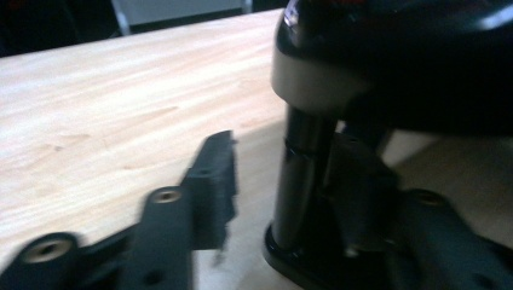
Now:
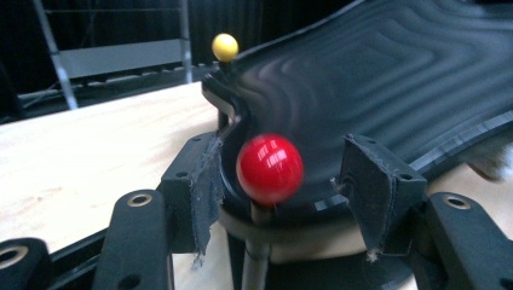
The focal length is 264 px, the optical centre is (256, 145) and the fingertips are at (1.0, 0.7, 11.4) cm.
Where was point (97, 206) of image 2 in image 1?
[129, 167]
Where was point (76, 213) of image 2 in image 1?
[101, 175]
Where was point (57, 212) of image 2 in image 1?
[76, 170]
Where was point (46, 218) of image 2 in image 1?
[62, 177]
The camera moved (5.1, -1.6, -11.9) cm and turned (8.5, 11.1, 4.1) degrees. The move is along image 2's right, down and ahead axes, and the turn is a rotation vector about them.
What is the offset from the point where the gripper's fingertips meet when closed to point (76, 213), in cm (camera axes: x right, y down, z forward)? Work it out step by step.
In image 1: (101, 175)
Lens distortion: small
Corrected for the turn = (101, 175) rotated by (-8.5, -11.1, -4.1) degrees = (20, 239)
Parallax in x = 20 − 76 = -56 px
Pixels from centre = 20 − 256 = -236 px
Depth = (focal length × move right − pixels from centre × move ahead) / parallax = (264 × 5.1 − (-236) × (-11.9)) / (-56) = (1346.4 − 2808.4) / (-56) = -1462 / (-56) = 26.1 cm
Right of the camera ≈ -18.0 cm
Down from the camera ≈ 6.8 cm
From the fingertips = (right, down, depth) − fingertips = (-18.0, 6.8, 26.1) − (1.0, 0.7, 11.4) = (-19.0, 6.1, 14.7) cm
Between the fingers? no
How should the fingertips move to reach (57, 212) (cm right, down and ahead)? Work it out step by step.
In image 1: (76, 170)
Lens distortion: small
Corrected for the turn = (76, 170) rotated by (-8.5, -11.1, -4.1) degrees = (-15, 237)
Parallax in x = -15 − 57 = -72 px
Pixels from centre = -15 − 256 = -271 px
Depth = (focal length × move right − pixels from centre × move ahead) / parallax = (264 × 5.1 − (-271) × (-11.9)) / (-72) = (1346.4 − 3224.9) / (-72) = -1878.5 / (-72) = 26.1 cm
Right of the camera ≈ -20.0 cm
Down from the camera ≈ 6.7 cm
From the fingertips = (right, down, depth) − fingertips = (-20.0, 6.7, 26.1) − (1.0, 0.7, 11.4) = (-21.0, 6.0, 14.7) cm
Between the fingers? no
